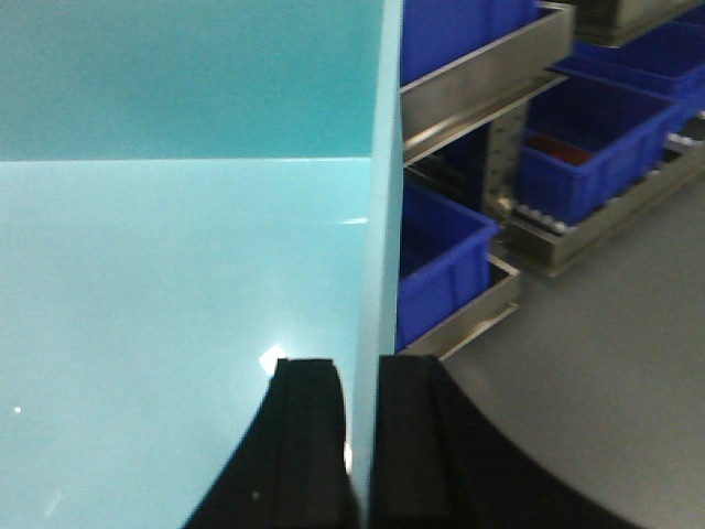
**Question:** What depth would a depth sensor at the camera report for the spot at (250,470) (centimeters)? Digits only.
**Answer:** 7.8

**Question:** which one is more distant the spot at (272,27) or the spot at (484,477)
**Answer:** spot at (272,27)

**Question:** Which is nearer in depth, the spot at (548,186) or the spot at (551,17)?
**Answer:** spot at (551,17)

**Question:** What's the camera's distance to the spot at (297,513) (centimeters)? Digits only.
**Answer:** 7.2

